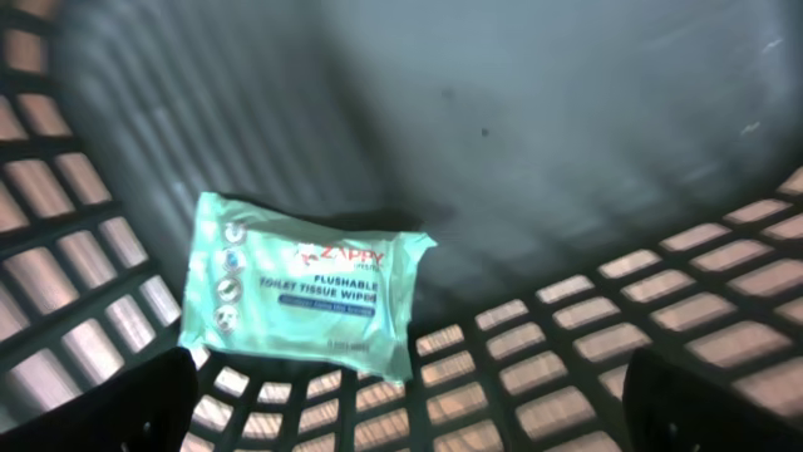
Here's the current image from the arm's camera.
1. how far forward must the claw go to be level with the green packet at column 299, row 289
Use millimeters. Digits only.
103
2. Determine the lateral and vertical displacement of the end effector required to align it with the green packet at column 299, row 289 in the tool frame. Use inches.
left: 2.1 and down: 1.9
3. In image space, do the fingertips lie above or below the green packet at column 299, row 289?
below
